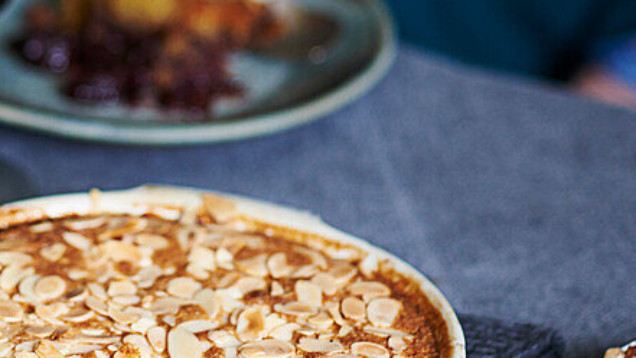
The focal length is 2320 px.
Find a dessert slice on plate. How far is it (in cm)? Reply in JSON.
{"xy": [155, 26], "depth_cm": 105.3}
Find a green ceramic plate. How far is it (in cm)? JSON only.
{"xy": [257, 74], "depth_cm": 103.9}
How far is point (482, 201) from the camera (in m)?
0.956
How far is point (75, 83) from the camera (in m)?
1.015
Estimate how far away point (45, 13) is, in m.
1.073
